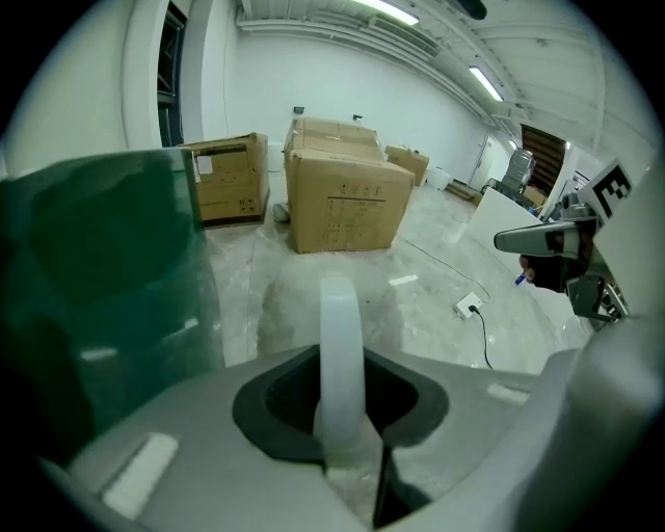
The spot at pixel (x=221, y=353) is how far from the camera?
[A] 12 centimeters
[B] 7 centimeters
[C] 22 centimeters
[D] 39 centimeters

[D] 39 centimeters

Say the depth of the spot at pixel (x=217, y=192).
[A] 117 centimeters
[B] 72 centimeters

[B] 72 centimeters

If you stretched a string from the spot at pixel (x=242, y=351) straight to the spot at pixel (x=284, y=323), how long would it be?
[A] 26 centimeters
[B] 42 centimeters
[C] 16 centimeters
[D] 67 centimeters

[C] 16 centimeters

